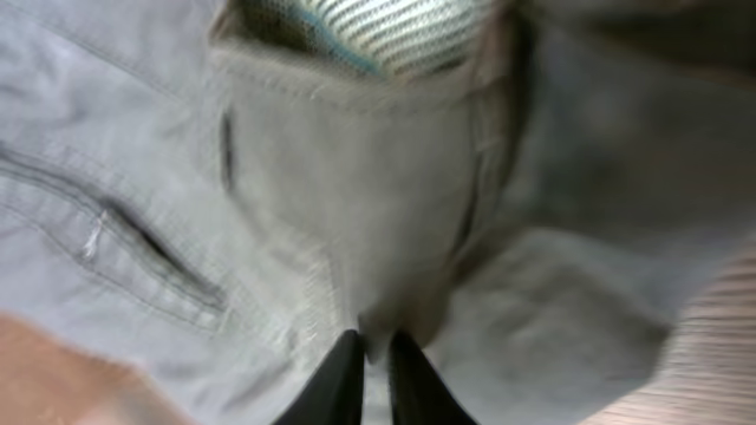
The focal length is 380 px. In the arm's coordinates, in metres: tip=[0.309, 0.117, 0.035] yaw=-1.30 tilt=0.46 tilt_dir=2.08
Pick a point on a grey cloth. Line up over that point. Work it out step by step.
Grey cloth: at (261, 201)
Going straight down, the gripper lands at: (420, 272)
Offset right in the image ≈ -0.060 m
Offset up in the image ≈ 0.011 m
Image right, in the arm's axes = (cos(yaw), sin(yaw)) = (cos(-1.30), sin(-1.30)) = (0.267, -0.964)
Image up, in the arm's axes = (-sin(yaw), cos(yaw)) = (0.964, 0.267)
Move = offset right × image right + offset up × image up = -0.060 × (0.267, -0.964) + 0.011 × (0.964, 0.267) = (-0.005, 0.061) m
Target = tip + move = (0.309, 0.117) + (-0.005, 0.061) = (0.304, 0.178) m
Length of the move = √((-0.005)² + 0.061²) = 0.061 m
Already lined up (within 0.02 m)? 0.061 ≥ 0.02, so no
